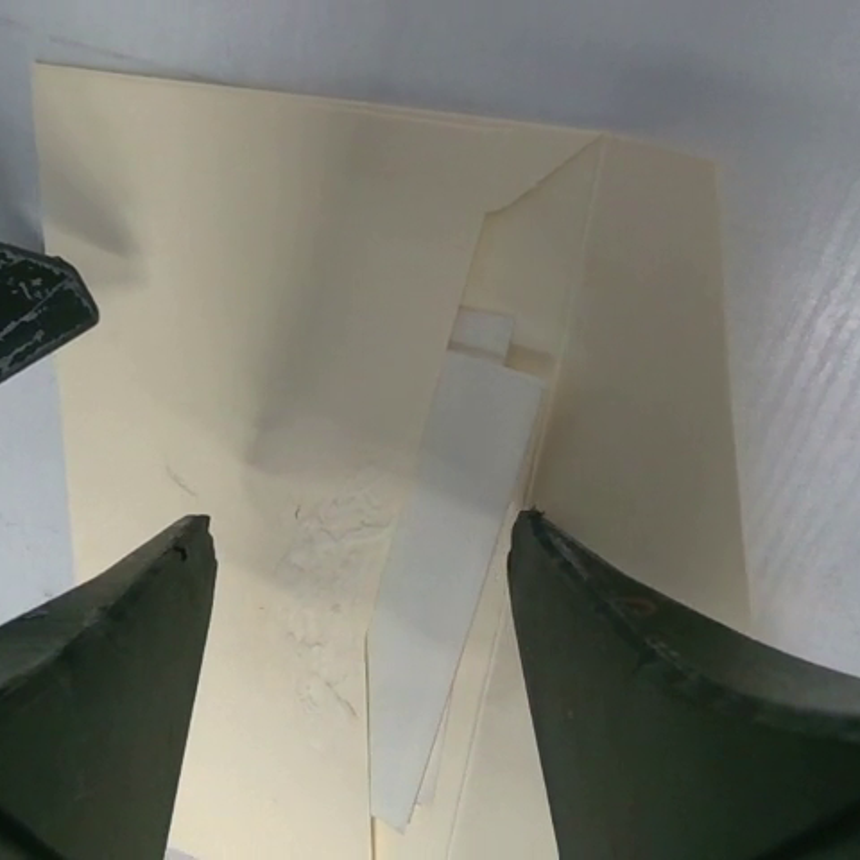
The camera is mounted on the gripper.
[request] Is the envelope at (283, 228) within 0.03 metres of the gripper's line of approach?
[reply] No
[request] How much does the wrist need to advance for the fingertips to be even with the envelope?
[reply] Around 0.043 metres
